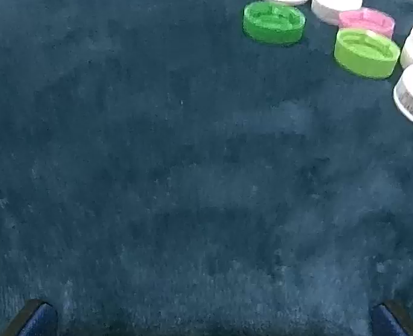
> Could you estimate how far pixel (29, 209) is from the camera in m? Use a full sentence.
From the lens, pixel (29, 209) is about 0.105 m away.
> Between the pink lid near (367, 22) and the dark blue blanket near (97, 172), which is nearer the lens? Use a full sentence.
In this photo, of the dark blue blanket near (97, 172) and the pink lid near (367, 22), the one closer to the camera is the dark blue blanket.
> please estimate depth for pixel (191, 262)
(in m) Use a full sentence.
Along the camera's viewing axis, pixel (191, 262) is 0.098 m out.
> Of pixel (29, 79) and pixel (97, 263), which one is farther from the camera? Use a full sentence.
Of the pair pixel (97, 263) and pixel (29, 79), the one farther out is pixel (29, 79).
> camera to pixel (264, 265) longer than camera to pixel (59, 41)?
No
